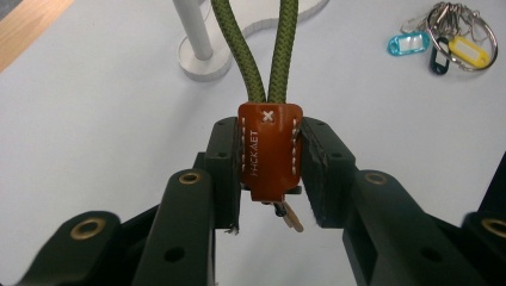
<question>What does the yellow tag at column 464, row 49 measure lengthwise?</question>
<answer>44 mm.</answer>
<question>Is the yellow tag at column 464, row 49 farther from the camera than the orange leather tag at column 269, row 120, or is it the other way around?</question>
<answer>The yellow tag.</answer>
